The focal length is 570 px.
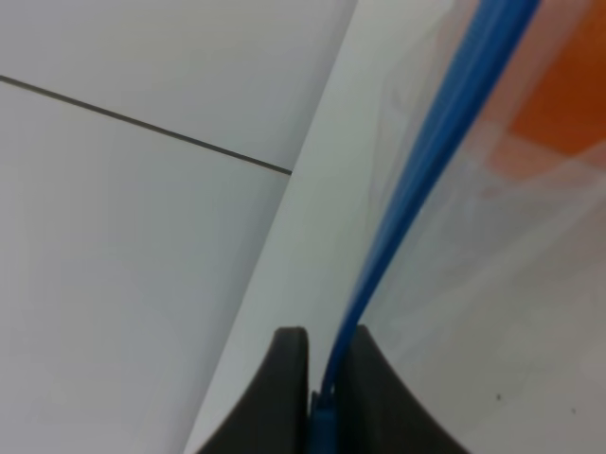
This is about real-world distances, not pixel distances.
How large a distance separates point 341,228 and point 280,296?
7.6 centimetres

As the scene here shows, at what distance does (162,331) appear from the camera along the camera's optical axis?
0.474m

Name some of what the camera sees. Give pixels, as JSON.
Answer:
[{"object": "strip", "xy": [426, 170]}]

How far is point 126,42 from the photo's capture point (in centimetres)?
38.1

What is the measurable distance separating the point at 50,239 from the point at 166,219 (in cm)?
8.4

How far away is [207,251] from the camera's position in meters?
0.455

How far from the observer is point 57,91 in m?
0.386

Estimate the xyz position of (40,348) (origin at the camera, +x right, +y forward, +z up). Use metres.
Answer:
(-0.206, 0.457, -0.098)

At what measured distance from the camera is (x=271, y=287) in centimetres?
42.6

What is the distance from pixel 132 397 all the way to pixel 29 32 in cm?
29.7

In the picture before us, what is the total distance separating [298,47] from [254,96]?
0.045m

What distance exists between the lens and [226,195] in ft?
1.443

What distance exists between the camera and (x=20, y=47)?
37.2 cm

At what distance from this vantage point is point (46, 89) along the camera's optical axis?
385 mm

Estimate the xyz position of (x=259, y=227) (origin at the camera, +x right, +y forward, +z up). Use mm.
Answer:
(-33, 454, -3)
